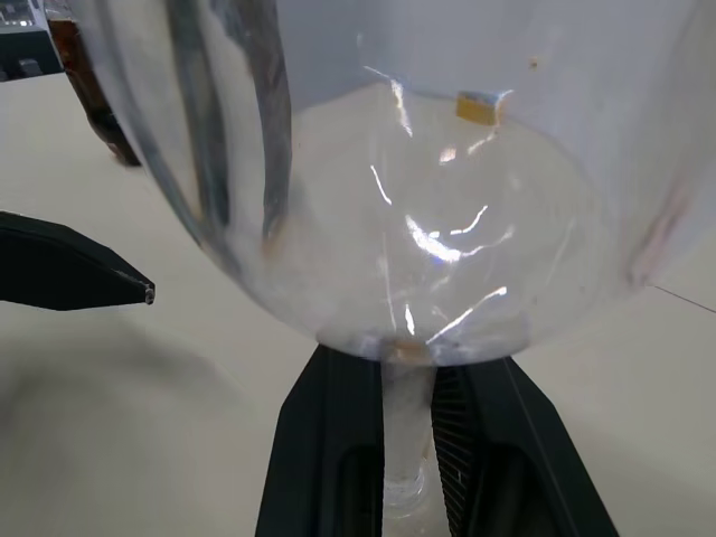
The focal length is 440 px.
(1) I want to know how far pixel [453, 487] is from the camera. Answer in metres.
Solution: 0.069 metres.
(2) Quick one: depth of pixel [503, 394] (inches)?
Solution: 2.6 inches.
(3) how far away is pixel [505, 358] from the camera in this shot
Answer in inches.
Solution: 2.8 inches.
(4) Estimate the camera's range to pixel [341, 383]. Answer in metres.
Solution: 0.067 metres.
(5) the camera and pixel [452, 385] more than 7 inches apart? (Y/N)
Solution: N.
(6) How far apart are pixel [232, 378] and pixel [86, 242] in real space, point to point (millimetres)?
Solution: 71 millimetres.
